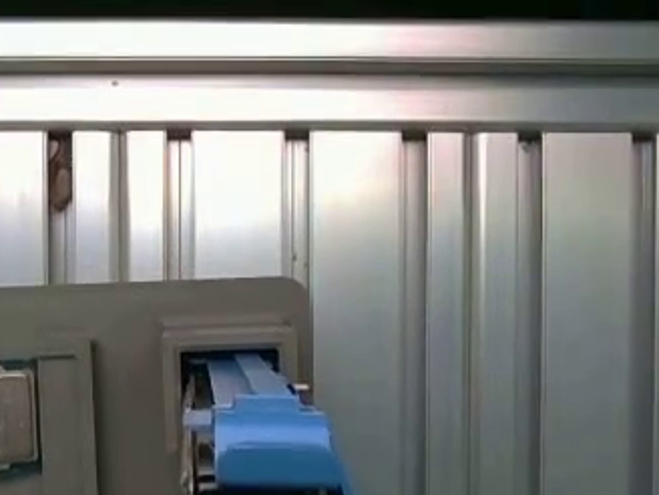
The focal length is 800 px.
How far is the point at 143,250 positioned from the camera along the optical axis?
0.263 metres

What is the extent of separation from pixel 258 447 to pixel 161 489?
0.163 metres

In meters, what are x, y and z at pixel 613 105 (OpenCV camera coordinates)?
(0.096, -0.048, 0.288)

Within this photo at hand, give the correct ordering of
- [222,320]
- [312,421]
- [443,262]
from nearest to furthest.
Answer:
1. [312,421]
2. [222,320]
3. [443,262]

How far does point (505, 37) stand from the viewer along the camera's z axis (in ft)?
0.924

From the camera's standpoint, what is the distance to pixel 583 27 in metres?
0.286

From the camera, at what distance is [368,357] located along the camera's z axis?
0.273 metres

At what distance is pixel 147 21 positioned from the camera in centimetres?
26.5

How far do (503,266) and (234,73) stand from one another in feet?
0.371

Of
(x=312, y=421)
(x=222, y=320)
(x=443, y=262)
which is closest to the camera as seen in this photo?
(x=312, y=421)

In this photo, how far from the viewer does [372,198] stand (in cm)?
27.5

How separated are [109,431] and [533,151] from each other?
0.172 metres

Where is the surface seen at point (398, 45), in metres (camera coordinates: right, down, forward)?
(0.023, -0.068, 0.276)

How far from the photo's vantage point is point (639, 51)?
28.8cm

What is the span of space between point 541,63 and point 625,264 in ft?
0.246

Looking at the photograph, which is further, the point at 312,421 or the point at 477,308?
the point at 477,308

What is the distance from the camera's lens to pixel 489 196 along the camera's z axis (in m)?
0.281

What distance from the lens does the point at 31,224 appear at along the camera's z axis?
25.8cm

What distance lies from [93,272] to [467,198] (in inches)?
5.11

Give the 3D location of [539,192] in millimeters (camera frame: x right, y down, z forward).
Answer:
(71, -19, 285)

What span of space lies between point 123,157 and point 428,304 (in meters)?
0.115

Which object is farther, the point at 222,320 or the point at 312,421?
the point at 222,320

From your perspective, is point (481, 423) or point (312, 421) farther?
point (481, 423)
